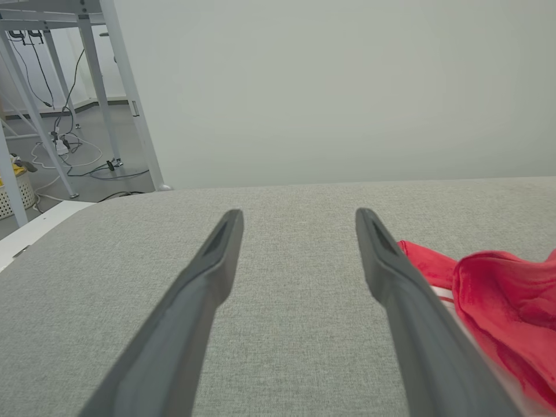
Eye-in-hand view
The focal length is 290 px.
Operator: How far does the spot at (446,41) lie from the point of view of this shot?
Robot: It's 508mm away.
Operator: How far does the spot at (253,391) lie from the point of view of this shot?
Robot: It's 195mm away.
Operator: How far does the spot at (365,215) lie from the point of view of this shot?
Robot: It's 100mm away.
